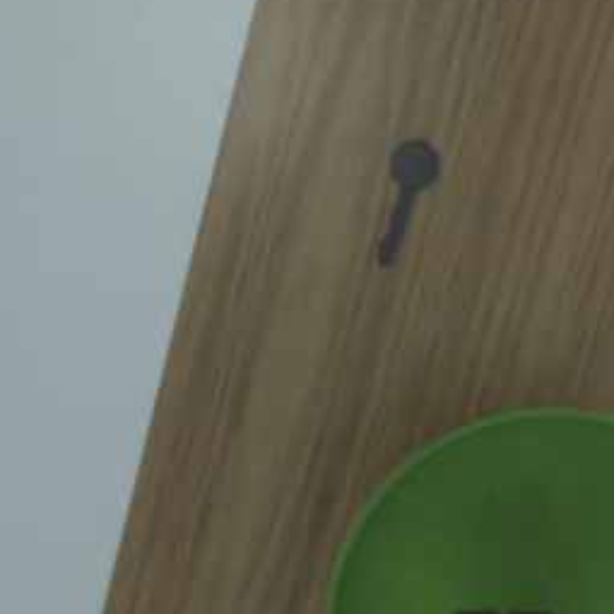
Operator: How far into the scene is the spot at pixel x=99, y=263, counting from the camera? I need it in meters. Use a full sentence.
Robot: The depth of the spot at pixel x=99, y=263 is 0.294 m.
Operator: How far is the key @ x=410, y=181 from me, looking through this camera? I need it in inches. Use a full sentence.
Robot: The depth of the key @ x=410, y=181 is 10.9 in.
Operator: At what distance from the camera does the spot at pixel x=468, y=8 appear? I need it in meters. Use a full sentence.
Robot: The spot at pixel x=468, y=8 has a depth from the camera of 0.270 m.
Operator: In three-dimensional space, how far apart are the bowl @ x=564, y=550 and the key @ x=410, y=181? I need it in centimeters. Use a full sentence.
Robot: Between the bowl @ x=564, y=550 and the key @ x=410, y=181, the distance is 17.0 cm.
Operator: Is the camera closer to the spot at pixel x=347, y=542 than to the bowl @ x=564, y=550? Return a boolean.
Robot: True
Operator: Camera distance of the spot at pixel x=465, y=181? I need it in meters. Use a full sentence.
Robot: Along the camera's viewing axis, the spot at pixel x=465, y=181 is 0.278 m out.
